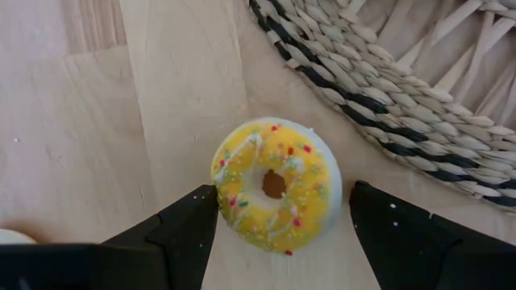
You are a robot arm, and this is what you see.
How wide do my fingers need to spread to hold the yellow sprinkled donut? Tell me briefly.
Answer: 1.8 inches wide.
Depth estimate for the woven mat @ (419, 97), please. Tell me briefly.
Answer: Roughly 3.7 inches.
